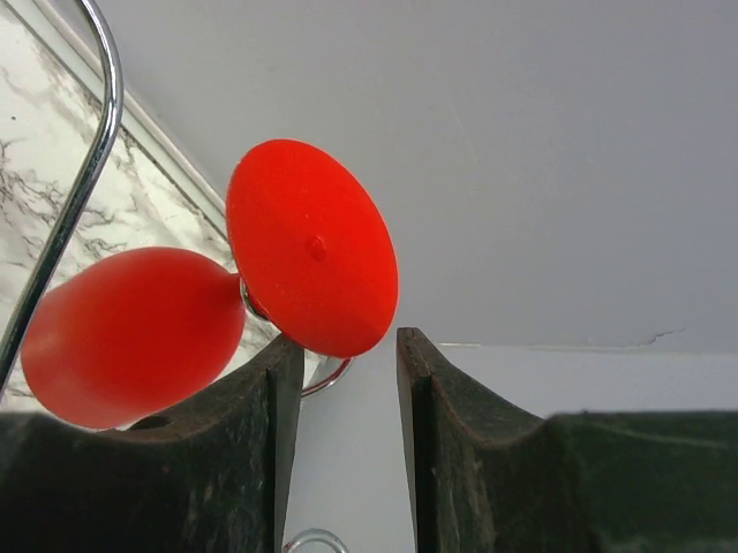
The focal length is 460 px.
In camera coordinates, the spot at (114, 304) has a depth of 16.2 centimeters.
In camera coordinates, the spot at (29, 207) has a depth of 37.1 centimeters.
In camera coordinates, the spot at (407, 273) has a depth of 51.1 centimeters.
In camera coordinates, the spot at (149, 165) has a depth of 45.5 centimeters.
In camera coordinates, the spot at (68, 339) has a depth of 15.7 centimeters.
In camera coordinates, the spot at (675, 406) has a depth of 40.7 centimeters.
